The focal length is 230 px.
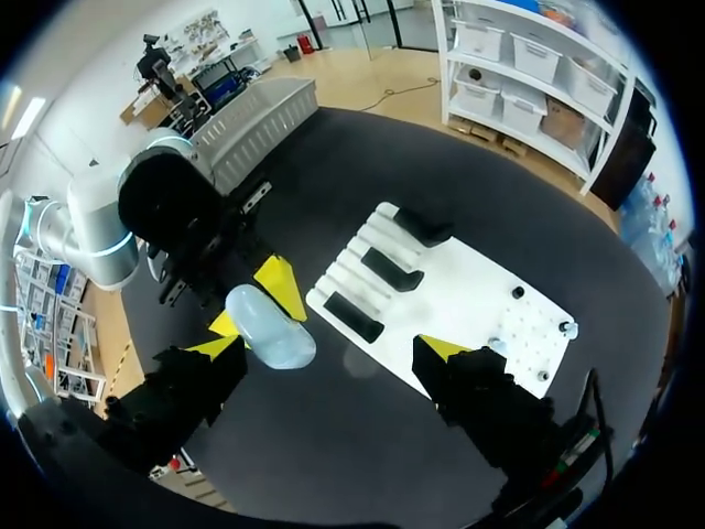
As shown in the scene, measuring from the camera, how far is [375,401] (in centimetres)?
20.2

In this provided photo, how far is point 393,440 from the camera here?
0.177 metres

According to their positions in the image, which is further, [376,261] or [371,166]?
[371,166]

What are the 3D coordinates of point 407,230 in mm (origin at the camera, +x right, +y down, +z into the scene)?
(74, -29, 245)

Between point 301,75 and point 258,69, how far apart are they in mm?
1204

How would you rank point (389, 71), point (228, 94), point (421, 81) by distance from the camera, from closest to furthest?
point (421, 81), point (389, 71), point (228, 94)

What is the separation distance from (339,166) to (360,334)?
25.1 cm

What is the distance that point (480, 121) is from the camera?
3.643ft

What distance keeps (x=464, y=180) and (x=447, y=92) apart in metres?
1.360

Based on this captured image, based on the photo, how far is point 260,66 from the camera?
9.122 ft

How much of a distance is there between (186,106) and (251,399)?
7.559ft

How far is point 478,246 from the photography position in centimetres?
23.4

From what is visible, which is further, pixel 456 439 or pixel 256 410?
pixel 256 410

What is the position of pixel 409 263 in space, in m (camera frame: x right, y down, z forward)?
(0.077, 0.007, 0.247)

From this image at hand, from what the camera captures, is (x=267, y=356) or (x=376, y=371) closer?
(x=267, y=356)

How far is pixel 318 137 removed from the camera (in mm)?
394

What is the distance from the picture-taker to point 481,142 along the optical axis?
1.192m

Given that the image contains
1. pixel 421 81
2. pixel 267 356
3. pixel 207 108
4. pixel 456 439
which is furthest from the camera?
pixel 207 108

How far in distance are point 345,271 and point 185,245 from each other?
170 millimetres

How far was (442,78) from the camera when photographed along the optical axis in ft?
3.372

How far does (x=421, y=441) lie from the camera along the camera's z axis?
16.8cm

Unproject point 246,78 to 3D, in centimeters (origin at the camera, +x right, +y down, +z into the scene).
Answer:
(-147.7, -286.3, 270.0)

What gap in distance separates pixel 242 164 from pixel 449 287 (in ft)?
1.287
